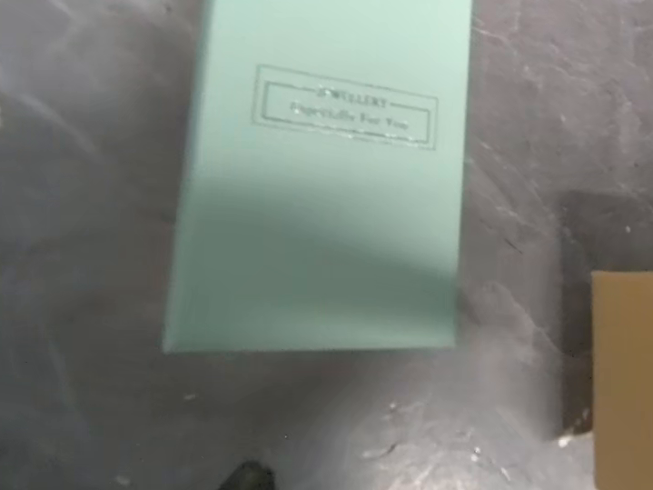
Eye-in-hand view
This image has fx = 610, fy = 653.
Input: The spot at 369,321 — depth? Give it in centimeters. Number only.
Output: 11.7
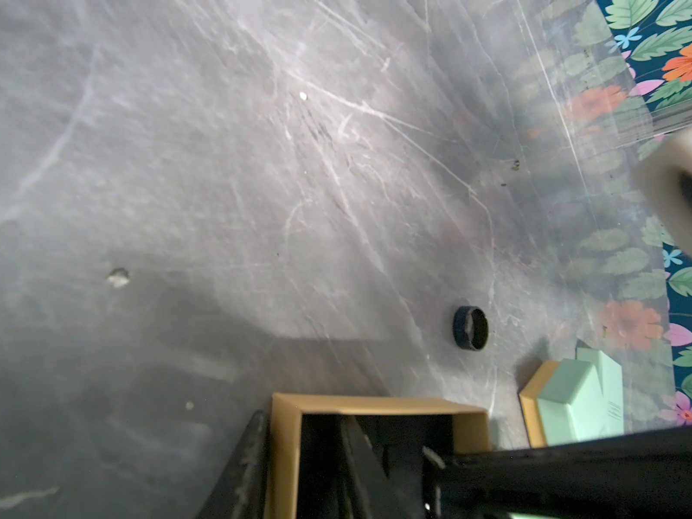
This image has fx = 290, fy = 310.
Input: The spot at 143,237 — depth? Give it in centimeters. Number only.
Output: 7.3
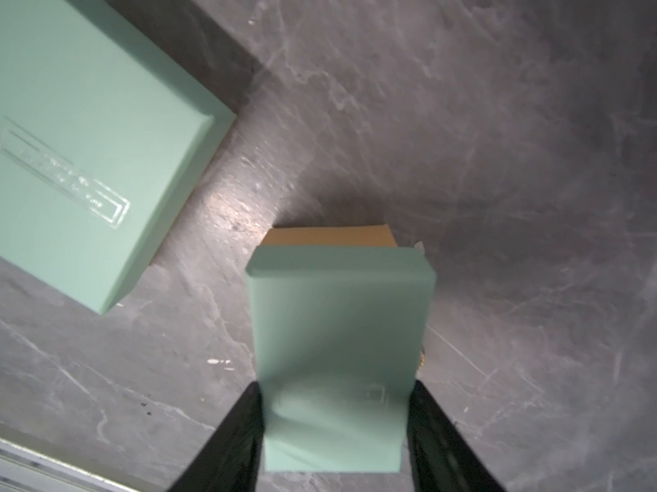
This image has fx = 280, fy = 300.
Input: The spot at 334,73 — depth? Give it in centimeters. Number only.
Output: 9.0
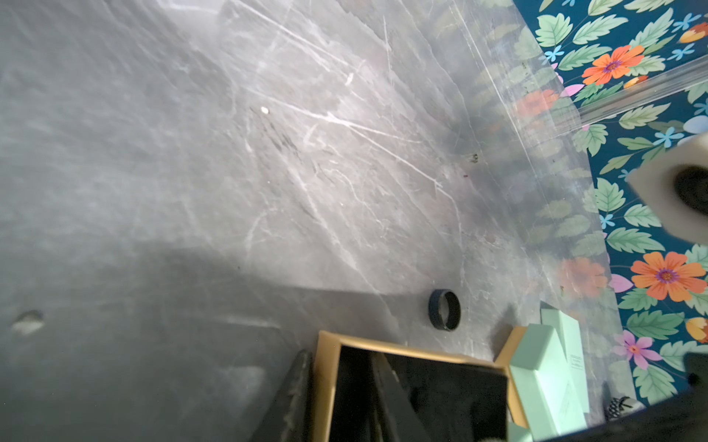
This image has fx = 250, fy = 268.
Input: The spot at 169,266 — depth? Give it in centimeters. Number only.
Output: 7.2
